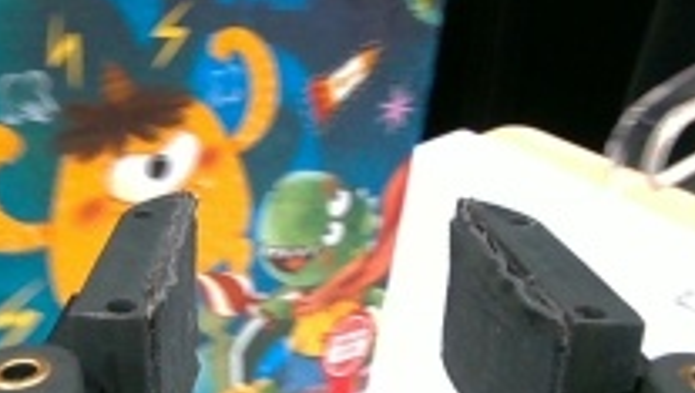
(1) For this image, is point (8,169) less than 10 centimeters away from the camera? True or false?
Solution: False.
